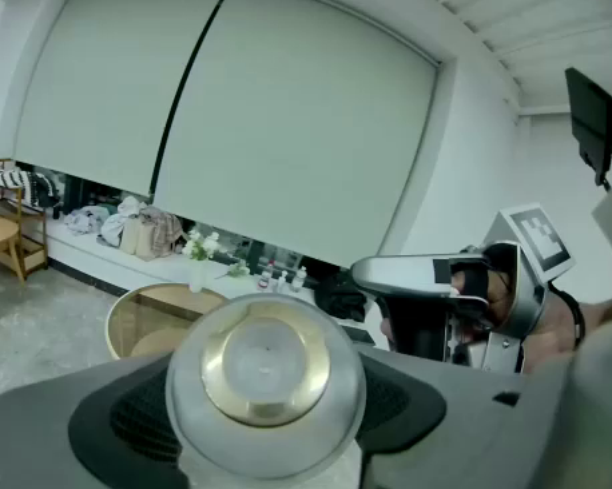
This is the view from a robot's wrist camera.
Operator: Who's closer to the camera, the surface at (342, 163) or the container at (266, 381)?
Robot: container at (266, 381)
Operator: If I'm looking through this camera, how far away is the surface at (273, 87) in inches? Digits only.
Robot: 44.9
Operator: Quick one: depth of the surface at (110, 92) in inches? Digits only.
Robot: 32.8
Operator: Tell me the distance from the viewpoint to the surface at (86, 245). Measure in inches. Digits only.
Robot: 35.4
Operator: From the container at (266, 381), how far is the surface at (273, 87) in inches? Digits only.
Robot: 60.8
Operator: Could you estimate how far the surface at (282, 82) is from the camera in inches? Digits only.
Robot: 45.0
Operator: How much distance separates the camera from the surface at (294, 138) in inches? Digits only.
Robot: 49.8
